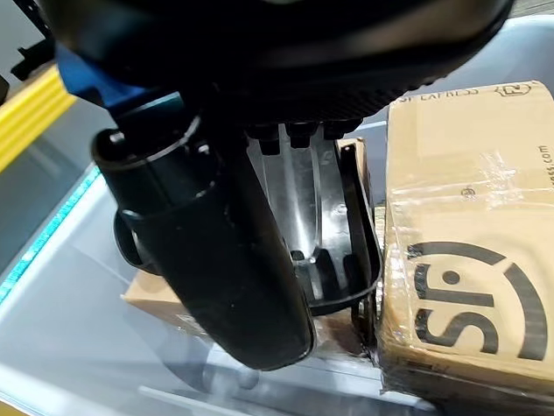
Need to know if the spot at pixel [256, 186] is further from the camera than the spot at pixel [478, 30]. Yep.
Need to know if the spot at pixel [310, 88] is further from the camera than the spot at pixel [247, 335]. Nope.
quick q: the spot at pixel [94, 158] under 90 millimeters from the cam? Yep.
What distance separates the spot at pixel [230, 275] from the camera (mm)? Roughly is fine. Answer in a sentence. The spot at pixel [230, 275] sits about 69 millimeters away.
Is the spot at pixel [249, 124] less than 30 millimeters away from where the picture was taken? Nope.
